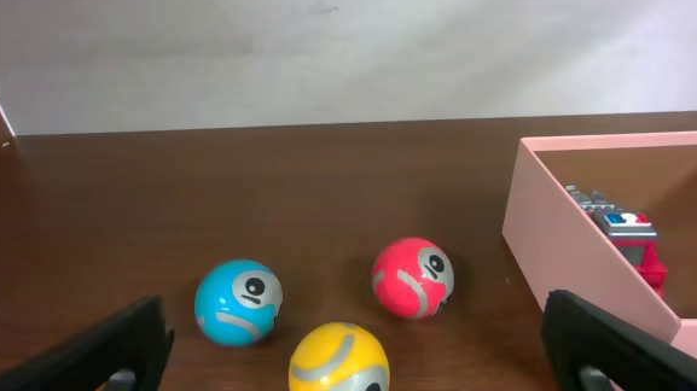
(1) Set the gripper width for the red ball at (413, 278): how wide is it? Roughly is fine.
Solution: Approximately 2 inches.
(2) How far is the yellow ball at (338, 362) from where the picture was taken? Roughly is fine.
Solution: Approximately 8 inches.
(3) In the real world, how wide is the blue ball at (239, 298)? Roughly is fine.
Solution: Approximately 2 inches.
